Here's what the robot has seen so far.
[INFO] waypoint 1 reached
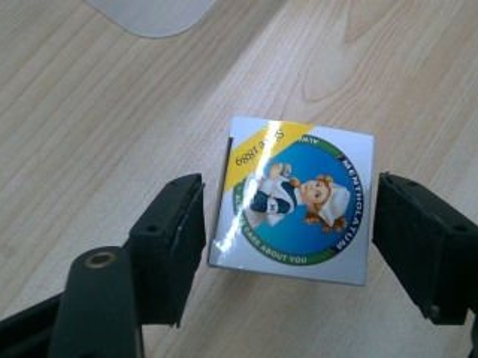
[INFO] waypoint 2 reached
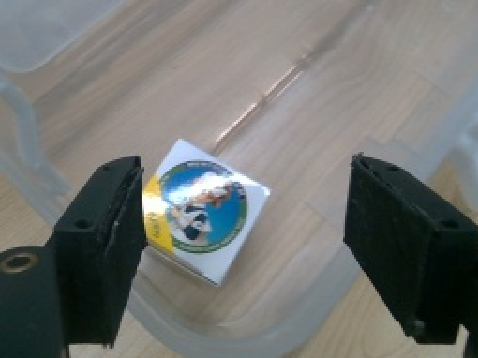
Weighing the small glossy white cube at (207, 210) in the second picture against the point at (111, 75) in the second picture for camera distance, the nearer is the small glossy white cube at (207, 210) in the second picture.
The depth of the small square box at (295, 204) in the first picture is 98mm.
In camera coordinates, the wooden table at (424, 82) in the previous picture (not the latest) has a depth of 166mm.
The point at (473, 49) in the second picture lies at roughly 286mm from the camera.
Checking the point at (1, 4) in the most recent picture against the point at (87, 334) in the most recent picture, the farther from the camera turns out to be the point at (1, 4) in the most recent picture.
